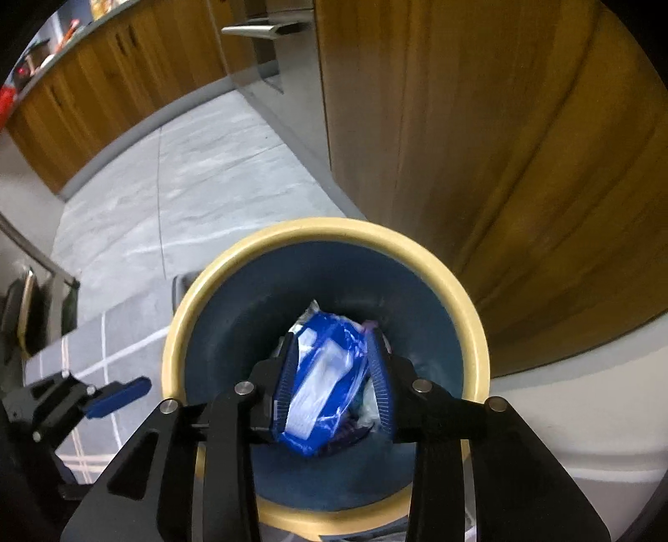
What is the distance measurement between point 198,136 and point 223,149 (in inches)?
8.94

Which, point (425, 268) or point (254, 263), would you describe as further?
point (254, 263)

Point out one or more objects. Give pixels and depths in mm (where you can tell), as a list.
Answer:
- bin (468, 309): 178 mm
- blue packet (326, 375)

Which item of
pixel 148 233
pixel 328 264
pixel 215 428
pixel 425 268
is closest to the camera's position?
pixel 215 428

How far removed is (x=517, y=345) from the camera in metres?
0.20

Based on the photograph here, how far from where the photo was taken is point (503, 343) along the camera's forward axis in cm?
22.6

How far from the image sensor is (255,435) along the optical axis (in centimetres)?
6.6

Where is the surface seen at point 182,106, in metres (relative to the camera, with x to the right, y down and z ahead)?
(-0.782, -0.872, 0.935)

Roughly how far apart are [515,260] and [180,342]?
0.943 ft

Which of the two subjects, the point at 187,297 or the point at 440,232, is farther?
the point at 440,232

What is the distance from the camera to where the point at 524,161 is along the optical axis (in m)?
0.12

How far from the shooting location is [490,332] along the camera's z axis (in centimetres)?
24.1

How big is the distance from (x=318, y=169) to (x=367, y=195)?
8.90 inches

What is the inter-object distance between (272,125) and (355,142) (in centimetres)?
56.8

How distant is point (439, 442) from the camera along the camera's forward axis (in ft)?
0.18

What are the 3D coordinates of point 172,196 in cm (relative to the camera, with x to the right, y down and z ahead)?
(-50.6, -24.8, 65.8)

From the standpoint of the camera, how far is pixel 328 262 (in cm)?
25.4

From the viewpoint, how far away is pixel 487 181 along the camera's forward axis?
165 mm
